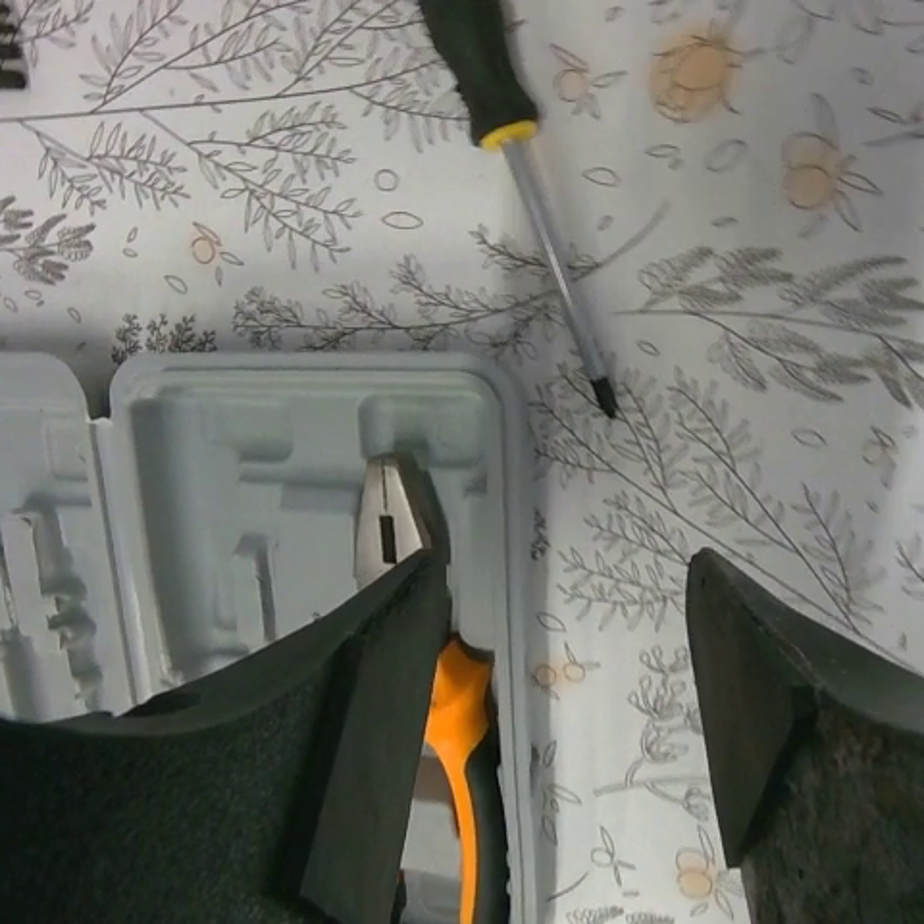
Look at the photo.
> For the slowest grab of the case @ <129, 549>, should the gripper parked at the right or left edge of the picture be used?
right
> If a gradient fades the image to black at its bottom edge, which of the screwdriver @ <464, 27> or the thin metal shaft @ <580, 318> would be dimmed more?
the thin metal shaft
